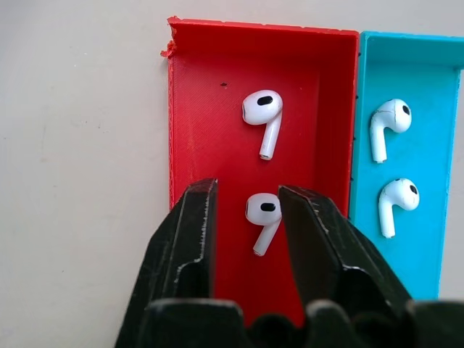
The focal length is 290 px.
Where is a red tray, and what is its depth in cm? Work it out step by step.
Location: (221, 61)
Edges: (170, 168), (349, 179)
Size in the image = √((349 − 170)² + (179 − 168)²) = 179 px
Actual size ≈ 7.9 cm
Distance = focal length × actual size ÷ size in the image = 290 × 7.9 ÷ 179 = 12.8 cm
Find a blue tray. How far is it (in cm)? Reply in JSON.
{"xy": [415, 69], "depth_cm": 13.8}
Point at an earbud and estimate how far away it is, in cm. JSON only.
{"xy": [392, 115], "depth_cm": 13.2}
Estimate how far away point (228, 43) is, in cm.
11.7
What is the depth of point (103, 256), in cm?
14.3
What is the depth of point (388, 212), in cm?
14.3
